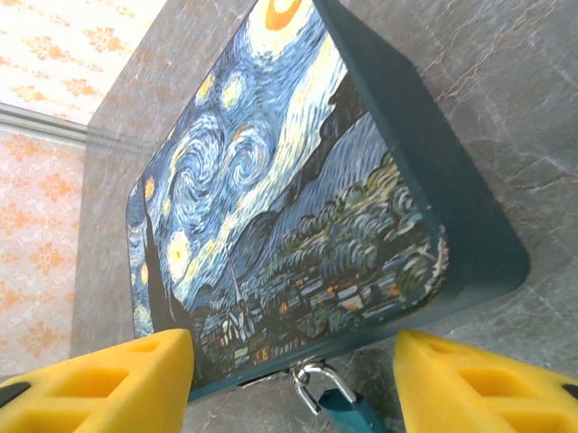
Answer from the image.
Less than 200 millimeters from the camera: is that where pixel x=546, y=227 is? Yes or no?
yes
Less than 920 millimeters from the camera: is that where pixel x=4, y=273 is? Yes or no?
yes
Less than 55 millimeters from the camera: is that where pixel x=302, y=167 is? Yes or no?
no
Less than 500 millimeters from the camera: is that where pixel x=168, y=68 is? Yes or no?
yes
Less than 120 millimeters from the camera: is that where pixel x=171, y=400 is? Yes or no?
yes
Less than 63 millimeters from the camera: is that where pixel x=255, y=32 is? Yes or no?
no
